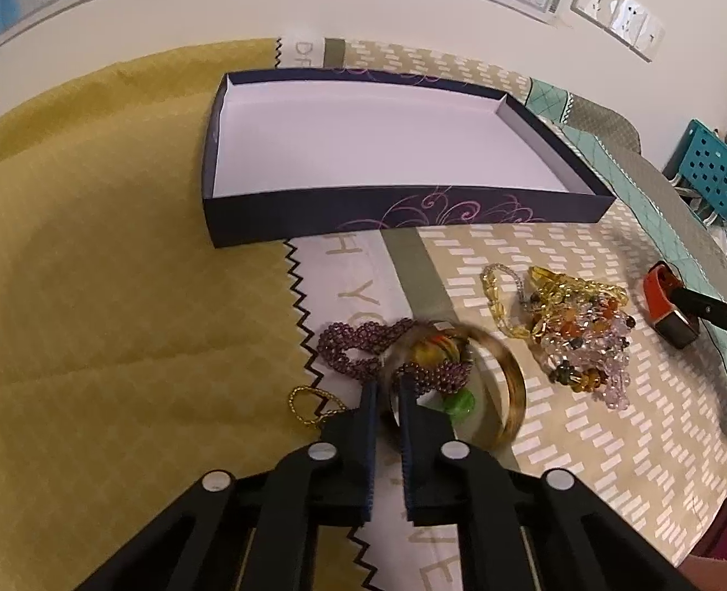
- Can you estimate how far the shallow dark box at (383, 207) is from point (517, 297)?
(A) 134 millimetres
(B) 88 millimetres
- B
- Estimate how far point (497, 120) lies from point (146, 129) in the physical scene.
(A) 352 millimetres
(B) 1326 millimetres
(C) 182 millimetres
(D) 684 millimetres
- A
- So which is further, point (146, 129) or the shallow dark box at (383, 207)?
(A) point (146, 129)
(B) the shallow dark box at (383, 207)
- A
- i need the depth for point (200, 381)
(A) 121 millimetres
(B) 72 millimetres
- A
